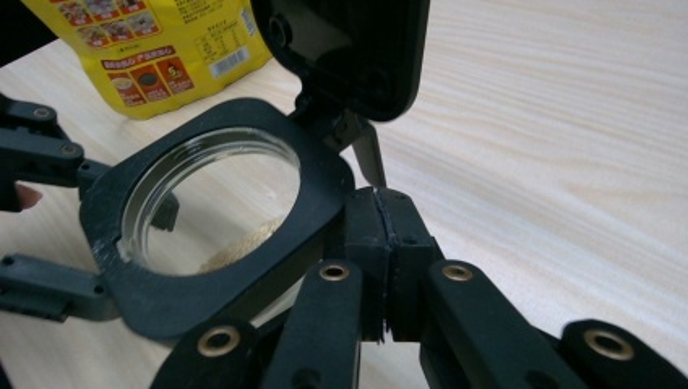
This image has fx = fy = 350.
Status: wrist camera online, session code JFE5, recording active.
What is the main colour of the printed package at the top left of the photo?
The package is mainly yellow.
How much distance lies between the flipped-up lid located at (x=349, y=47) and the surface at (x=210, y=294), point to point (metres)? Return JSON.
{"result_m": 0.077}
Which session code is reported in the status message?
Session code JFE5
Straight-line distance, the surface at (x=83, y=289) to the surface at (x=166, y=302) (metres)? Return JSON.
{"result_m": 0.049}
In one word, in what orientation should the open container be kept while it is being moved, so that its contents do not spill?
Upright
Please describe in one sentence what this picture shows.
Dark gripper jaws are seen beside an open, dark-rimmed container with a raised lid, with a yellow printed package behind it on a light wood-grain table.
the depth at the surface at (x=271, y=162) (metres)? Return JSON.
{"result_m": 0.228}
